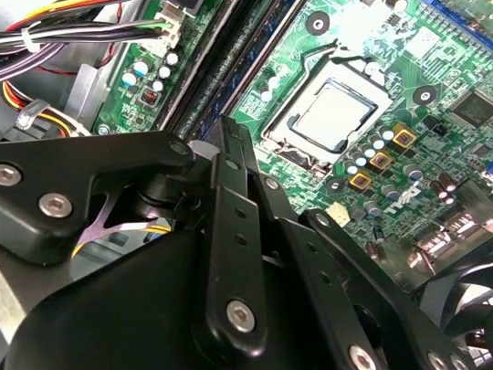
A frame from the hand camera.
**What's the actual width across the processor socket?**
Around 7cm

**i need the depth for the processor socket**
Around 20cm

